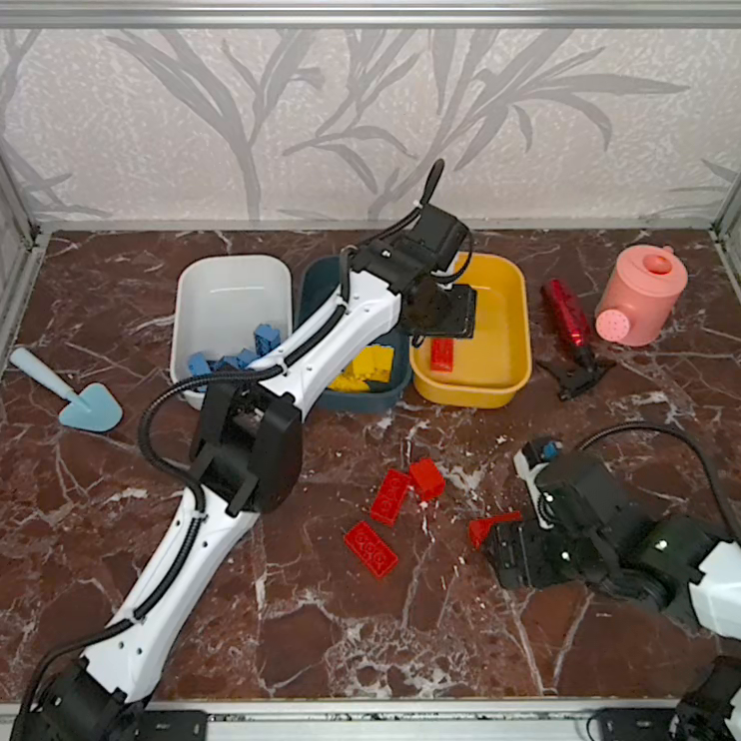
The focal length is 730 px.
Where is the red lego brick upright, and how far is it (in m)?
(394, 486), 0.918 m
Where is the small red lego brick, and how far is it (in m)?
(428, 481), 0.919 m
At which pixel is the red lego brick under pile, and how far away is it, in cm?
(379, 559), 86.3 cm
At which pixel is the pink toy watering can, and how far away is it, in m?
(645, 284), 1.002 m
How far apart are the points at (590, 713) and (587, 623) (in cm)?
9.4
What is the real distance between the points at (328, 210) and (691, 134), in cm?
58.9
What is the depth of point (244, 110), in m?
1.10
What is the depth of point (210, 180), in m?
1.20
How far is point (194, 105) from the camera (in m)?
1.10
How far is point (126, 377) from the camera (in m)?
1.04
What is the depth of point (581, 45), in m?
1.03
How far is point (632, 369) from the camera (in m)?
1.05
